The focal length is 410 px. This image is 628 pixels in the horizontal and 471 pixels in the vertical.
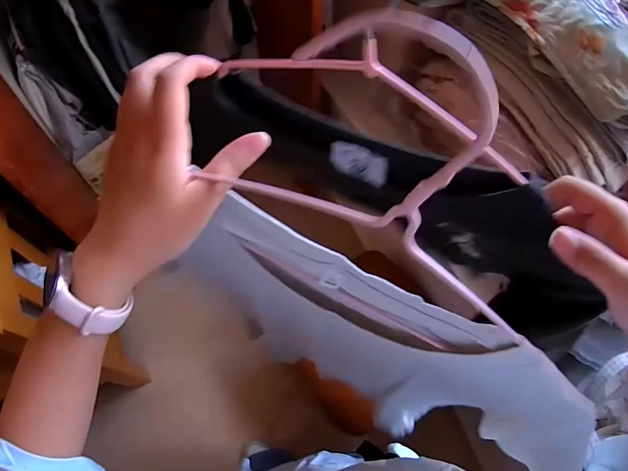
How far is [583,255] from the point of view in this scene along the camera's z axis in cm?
17.6

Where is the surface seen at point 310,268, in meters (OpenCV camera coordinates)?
(-0.002, 0.022, 0.273)

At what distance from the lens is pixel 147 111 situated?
20.8cm

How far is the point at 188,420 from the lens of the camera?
4.737 feet

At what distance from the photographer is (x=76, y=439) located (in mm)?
236

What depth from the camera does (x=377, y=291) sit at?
25.9 centimetres

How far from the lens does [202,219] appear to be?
0.752 ft

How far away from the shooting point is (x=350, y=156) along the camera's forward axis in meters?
0.299

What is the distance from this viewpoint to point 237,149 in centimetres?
23.3

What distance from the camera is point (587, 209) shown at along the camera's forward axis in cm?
20.0

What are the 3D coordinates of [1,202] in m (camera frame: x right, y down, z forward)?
(-0.772, -0.124, 0.817)
